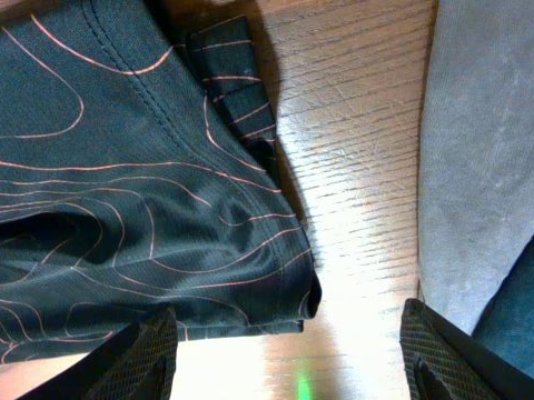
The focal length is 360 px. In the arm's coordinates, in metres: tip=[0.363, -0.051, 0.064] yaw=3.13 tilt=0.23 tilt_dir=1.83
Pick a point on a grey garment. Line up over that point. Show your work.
Grey garment: at (512, 133)
Where the gripper would land: (276, 191)
Gap right in the picture ≈ 0.088 m
Gap up in the picture ≈ 0.024 m
Picture right, in the arm's axes = (cos(yaw), sin(yaw)) = (cos(3.13), sin(3.13)) = (-1.000, 0.012)
Picture up, in the arm's axes = (-sin(yaw), cos(yaw)) = (-0.012, -1.000)
Move = gap right × picture right + gap up × picture up = 0.088 × (-1.000, 0.012) + 0.024 × (-0.012, -1.000) = (-0.088, -0.023) m
New position = tip + move = (0.363, -0.051) + (-0.088, -0.023) = (0.275, -0.074) m
Distance to move = √((-0.088)² + (-0.023)²) = 0.091 m
Lined up before moving (within 0.02 m)? 0.091 ≥ 0.02, so no
